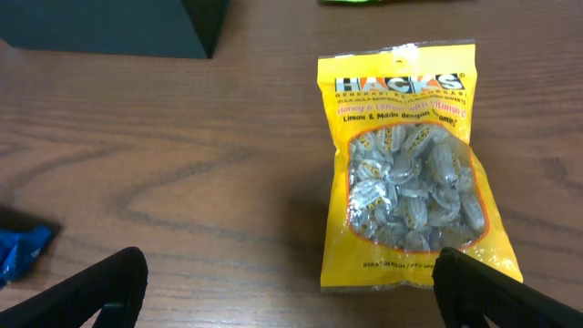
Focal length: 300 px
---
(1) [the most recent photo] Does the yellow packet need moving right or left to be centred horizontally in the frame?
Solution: left
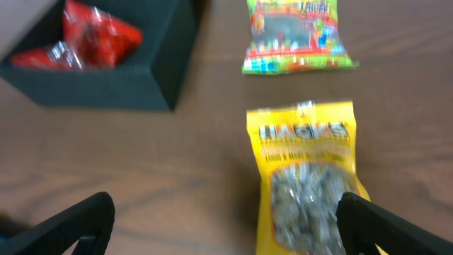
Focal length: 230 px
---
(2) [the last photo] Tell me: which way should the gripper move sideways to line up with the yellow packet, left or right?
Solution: right
